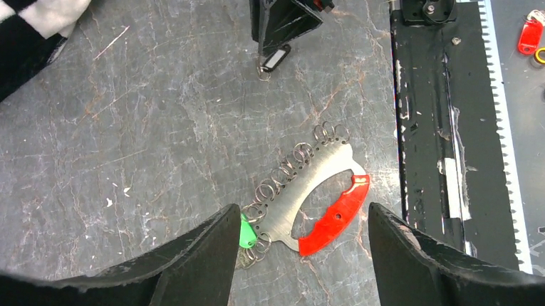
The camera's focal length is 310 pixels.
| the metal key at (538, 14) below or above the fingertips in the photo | above |
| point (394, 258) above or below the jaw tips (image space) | below |
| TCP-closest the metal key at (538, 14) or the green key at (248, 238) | the green key |
